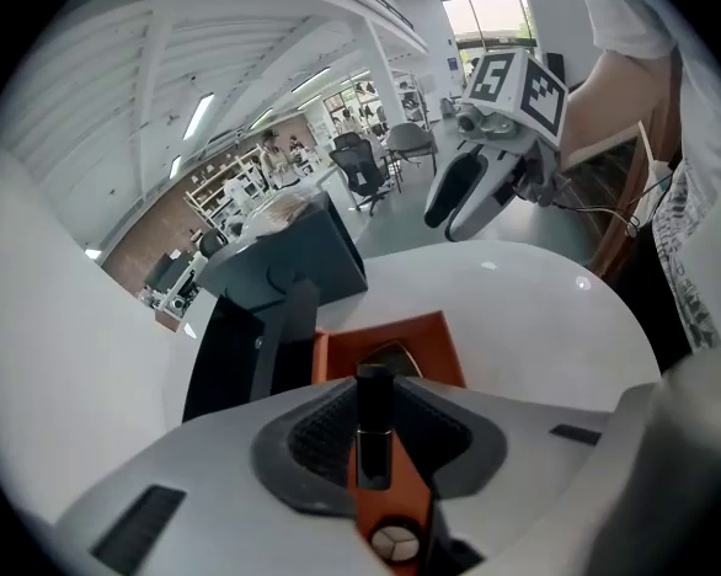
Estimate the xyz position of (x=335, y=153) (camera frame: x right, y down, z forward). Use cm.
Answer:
(-30.3, -154.2, 185.3)

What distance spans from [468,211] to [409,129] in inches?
74.87

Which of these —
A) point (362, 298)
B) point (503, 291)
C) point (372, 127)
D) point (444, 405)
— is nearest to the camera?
point (444, 405)

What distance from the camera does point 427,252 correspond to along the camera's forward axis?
1.012 ft

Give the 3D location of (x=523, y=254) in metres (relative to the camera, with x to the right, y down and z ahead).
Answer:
(0.258, -0.055, 0.233)

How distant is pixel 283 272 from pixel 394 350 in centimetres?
18.4

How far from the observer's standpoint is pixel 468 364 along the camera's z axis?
19.3cm

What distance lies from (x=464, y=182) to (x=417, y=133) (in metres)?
1.830

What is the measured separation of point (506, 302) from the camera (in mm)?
214

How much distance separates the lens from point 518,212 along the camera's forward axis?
1.358 metres

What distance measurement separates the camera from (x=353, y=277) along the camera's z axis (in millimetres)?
284

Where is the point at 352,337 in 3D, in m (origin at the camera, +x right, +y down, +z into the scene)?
(-0.009, 0.055, 0.201)

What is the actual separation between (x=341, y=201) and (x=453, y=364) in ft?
11.745

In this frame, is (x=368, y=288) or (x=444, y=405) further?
(x=368, y=288)

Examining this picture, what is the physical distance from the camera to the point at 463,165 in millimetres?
172

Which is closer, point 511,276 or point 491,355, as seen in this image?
point 491,355

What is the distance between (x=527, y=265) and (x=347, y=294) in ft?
0.966

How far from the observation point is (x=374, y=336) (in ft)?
0.657

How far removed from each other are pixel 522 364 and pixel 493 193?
0.193m

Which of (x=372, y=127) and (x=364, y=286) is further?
(x=372, y=127)

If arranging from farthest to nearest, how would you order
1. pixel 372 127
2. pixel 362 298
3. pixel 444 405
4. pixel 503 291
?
pixel 372 127
pixel 362 298
pixel 503 291
pixel 444 405

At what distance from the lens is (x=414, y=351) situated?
0.201m

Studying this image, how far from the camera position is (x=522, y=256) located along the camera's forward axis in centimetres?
23.3
